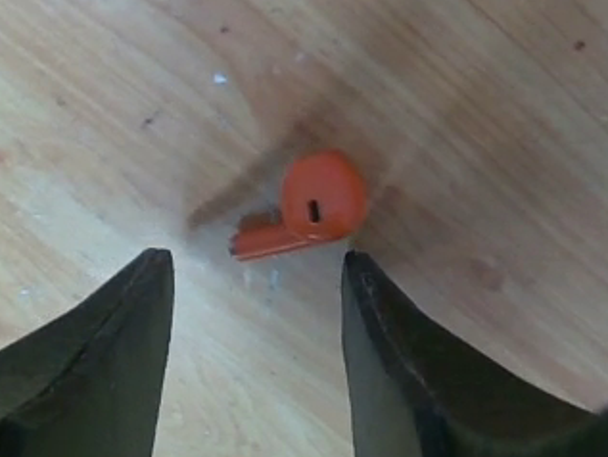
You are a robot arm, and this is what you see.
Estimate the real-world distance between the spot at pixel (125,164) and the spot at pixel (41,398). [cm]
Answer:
7.6 cm
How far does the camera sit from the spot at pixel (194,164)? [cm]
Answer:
14.6 cm
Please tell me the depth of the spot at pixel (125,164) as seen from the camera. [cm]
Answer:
14.9 cm
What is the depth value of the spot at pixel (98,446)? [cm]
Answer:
9.3 cm
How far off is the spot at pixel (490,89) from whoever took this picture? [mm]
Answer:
125 mm
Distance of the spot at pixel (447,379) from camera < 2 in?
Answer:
no
